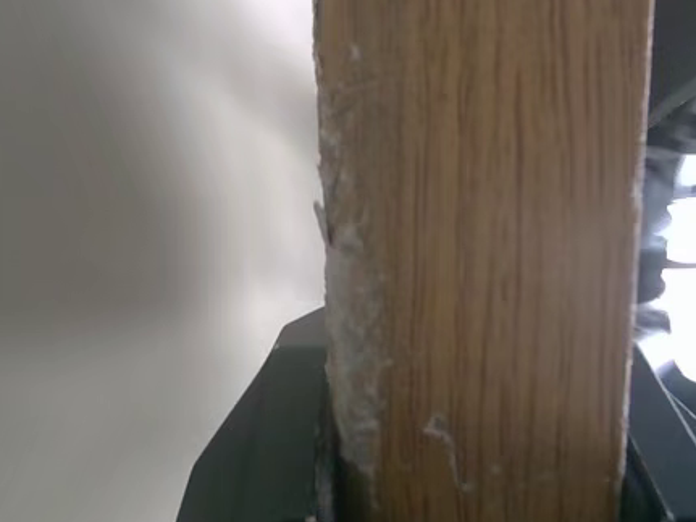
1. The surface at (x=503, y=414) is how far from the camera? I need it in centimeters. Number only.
6
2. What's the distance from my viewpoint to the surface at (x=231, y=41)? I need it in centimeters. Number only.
18
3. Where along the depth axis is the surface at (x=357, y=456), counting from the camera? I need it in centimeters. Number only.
6
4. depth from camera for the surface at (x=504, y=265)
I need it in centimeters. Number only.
6
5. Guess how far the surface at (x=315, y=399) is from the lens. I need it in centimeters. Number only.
7
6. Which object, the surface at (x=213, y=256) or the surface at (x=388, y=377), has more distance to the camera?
surface at (x=213, y=256)
